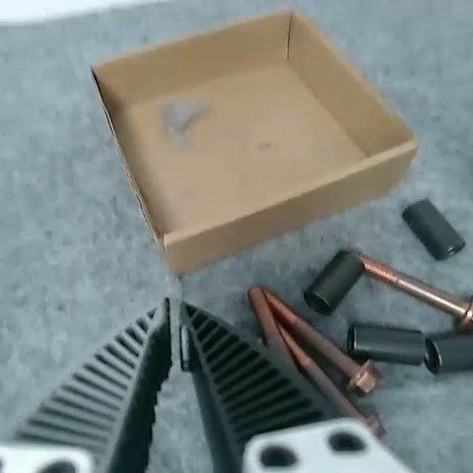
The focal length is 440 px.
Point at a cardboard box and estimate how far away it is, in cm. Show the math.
Position in the image: (294, 142)
Edge pixels: (127, 172), (364, 80)
Size in pixels = √((364 − 127)² + (172 − 80)²) = 254 px
True size ≈ 15.1 cm
Depth = focal length × true size ÷ size in pixels = 440 × 15.1 ÷ 254 = 26.2 cm
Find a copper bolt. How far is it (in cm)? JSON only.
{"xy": [471, 314], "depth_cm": 21.2}
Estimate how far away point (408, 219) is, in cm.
24.5
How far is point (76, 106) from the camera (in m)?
0.306
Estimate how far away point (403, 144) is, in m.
0.233
